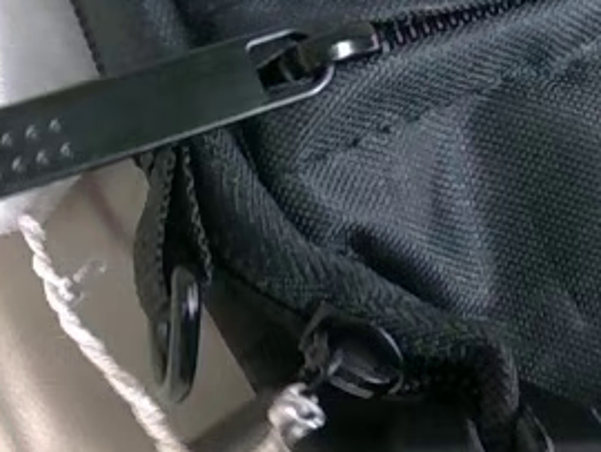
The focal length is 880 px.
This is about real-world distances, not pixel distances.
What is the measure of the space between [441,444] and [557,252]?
3.9 centimetres

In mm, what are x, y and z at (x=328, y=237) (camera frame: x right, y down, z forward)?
(3, 1, 95)

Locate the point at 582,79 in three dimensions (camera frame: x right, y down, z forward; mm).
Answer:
(36, -19, 111)

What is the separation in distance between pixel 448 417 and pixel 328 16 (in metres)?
0.05

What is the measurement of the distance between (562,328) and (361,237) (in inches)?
1.07

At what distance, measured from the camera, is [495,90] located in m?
0.11

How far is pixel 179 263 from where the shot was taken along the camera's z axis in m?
0.10

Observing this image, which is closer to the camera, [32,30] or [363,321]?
[363,321]

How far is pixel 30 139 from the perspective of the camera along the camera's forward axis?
0.303ft

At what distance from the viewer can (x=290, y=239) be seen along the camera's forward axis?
0.299 feet

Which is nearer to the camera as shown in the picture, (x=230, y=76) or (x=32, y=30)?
(x=230, y=76)

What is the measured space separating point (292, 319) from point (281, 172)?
0.68 inches

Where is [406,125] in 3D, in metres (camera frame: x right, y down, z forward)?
(0.012, -0.012, 0.104)

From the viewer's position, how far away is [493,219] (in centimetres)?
10.5

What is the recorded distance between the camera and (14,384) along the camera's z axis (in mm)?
125

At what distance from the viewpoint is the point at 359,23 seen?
0.332 feet

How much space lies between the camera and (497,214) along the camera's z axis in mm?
105

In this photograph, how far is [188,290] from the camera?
0.319 ft

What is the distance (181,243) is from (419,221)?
2.7cm
